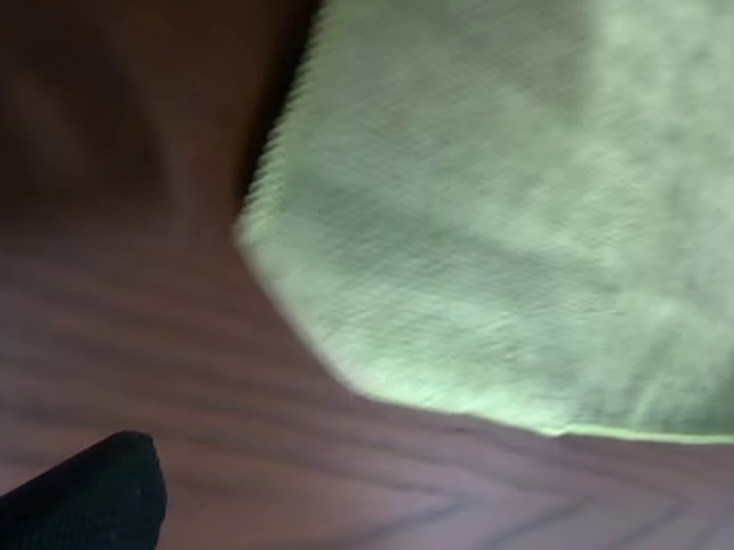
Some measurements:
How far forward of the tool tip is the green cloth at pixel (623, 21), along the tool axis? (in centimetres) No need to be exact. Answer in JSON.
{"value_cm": 13}
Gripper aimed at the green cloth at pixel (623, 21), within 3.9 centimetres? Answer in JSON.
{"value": false}
